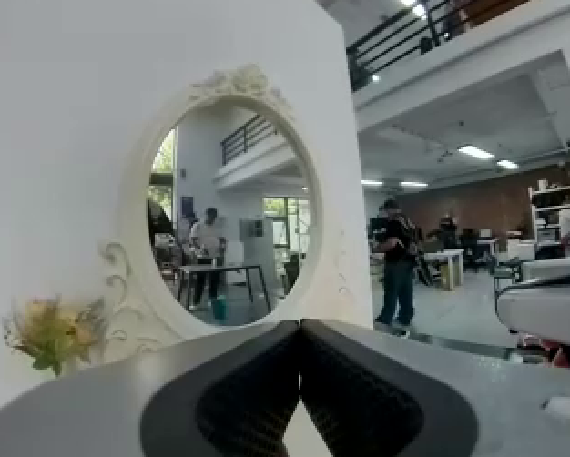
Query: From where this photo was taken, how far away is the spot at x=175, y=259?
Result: 58.4 cm
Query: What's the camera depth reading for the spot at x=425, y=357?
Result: 7.8 cm
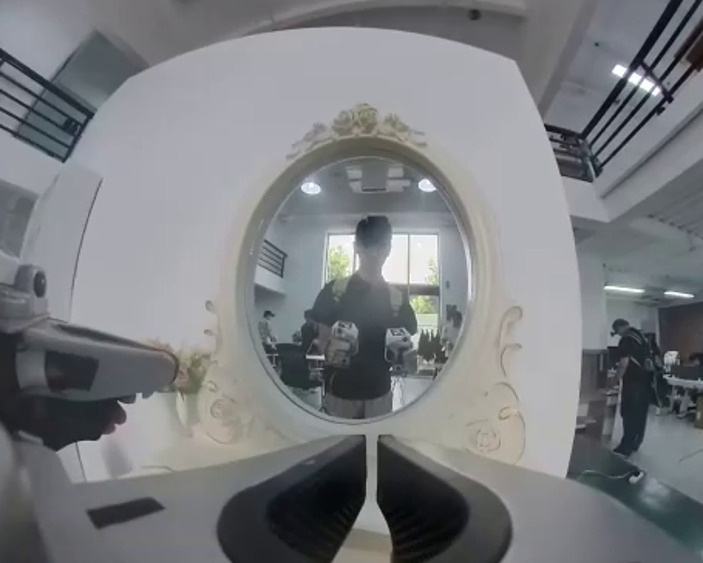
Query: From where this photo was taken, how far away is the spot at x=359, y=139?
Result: 48.8 cm
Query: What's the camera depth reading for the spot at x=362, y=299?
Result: 44.2 cm
